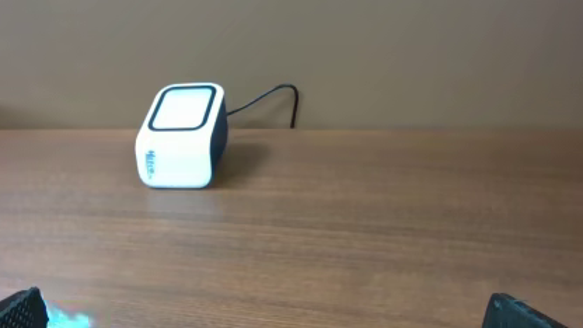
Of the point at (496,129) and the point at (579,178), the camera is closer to the point at (579,178).
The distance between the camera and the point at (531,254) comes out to 15 in.
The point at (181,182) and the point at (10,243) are 7 in apart.
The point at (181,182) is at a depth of 20 in.
